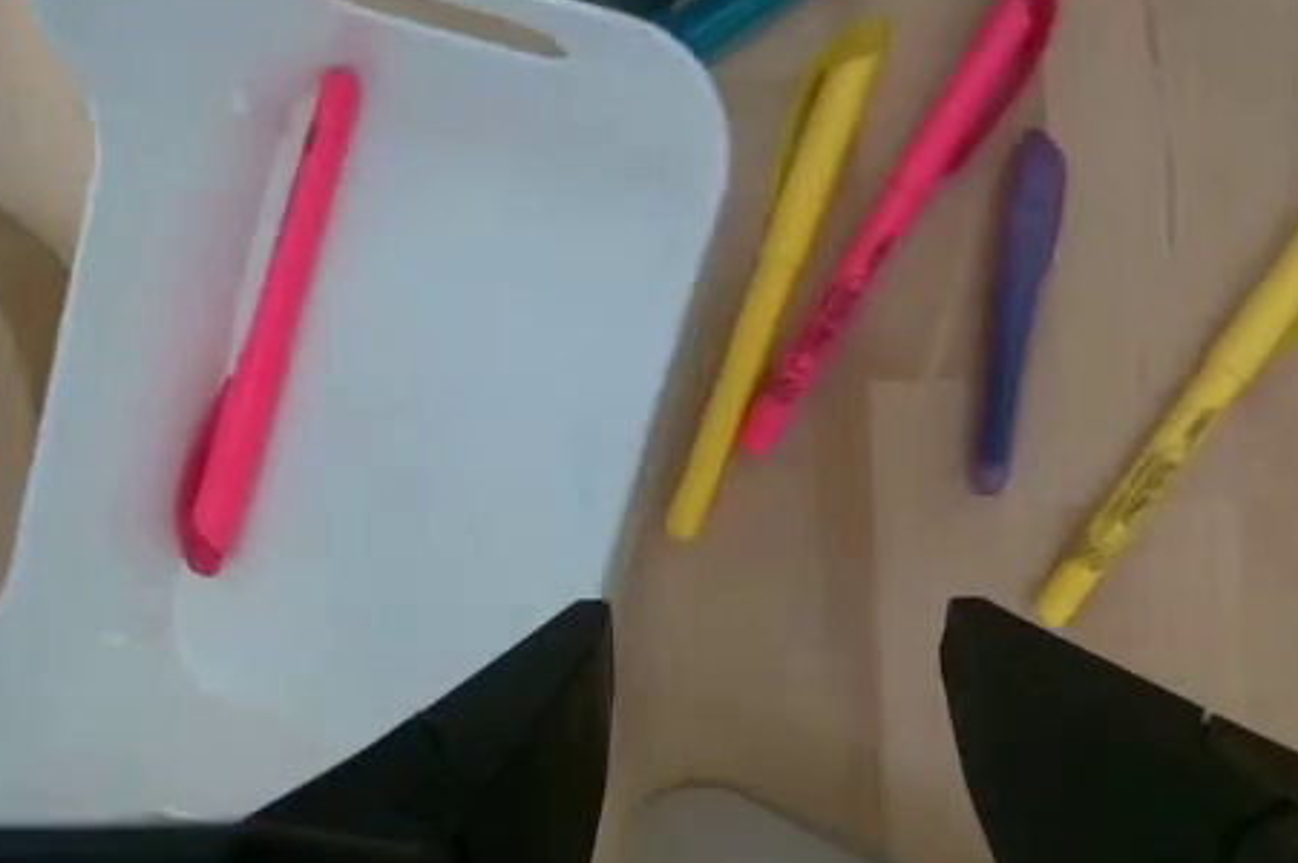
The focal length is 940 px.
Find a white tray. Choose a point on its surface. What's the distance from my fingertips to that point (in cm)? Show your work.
Where the fingertips would meet: at (788, 648), depth ≈ 11.0 cm
White tray: at (493, 277), depth ≈ 24.9 cm
Forward = object depth - fingertip depth = 24.9 - 11.0 = 13.9 cm
Right of the fingertips ≈ -6.6 cm
Down from the fingertips ≈ -7.5 cm
Distance = √(forward² + right² + down²) = √(13.9² + (-6.6)² + (-7.5)²) = 17.1 cm
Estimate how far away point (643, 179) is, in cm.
24.2
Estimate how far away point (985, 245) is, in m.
0.24
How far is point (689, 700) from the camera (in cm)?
25.6
